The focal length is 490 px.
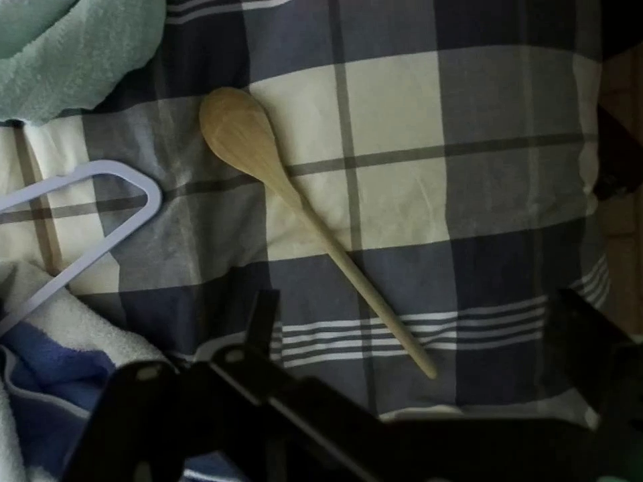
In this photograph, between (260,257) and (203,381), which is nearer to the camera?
(203,381)

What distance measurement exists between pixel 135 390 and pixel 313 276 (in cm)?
32.3

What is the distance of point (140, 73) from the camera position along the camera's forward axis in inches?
15.99

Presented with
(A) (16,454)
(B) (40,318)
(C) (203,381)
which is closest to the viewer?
(C) (203,381)

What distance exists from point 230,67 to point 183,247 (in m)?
0.16

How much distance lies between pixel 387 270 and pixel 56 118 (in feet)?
1.01

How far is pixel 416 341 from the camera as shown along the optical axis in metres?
0.42

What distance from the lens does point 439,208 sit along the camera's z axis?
0.41 m

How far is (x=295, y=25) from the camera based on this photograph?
15.76 inches

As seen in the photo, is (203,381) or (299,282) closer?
(203,381)

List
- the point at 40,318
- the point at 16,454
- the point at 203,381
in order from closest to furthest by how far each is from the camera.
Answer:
the point at 203,381
the point at 16,454
the point at 40,318

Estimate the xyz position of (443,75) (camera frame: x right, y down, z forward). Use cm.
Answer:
(9.9, -13.3, 39.8)

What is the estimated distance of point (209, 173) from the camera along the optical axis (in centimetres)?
41.5

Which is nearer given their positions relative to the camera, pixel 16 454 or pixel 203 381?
pixel 203 381

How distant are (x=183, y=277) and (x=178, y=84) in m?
0.16

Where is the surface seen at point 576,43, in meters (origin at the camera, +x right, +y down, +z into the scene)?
(0.232, -0.180, 0.449)

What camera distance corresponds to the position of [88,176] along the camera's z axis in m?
0.41

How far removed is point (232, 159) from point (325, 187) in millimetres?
81

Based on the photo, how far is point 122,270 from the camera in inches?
16.75

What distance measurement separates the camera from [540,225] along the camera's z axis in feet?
1.40

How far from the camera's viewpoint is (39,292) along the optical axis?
421 millimetres

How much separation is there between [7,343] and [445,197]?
0.39 meters

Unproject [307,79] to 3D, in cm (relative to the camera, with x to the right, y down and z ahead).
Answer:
(-1.2, -13.2, 40.1)
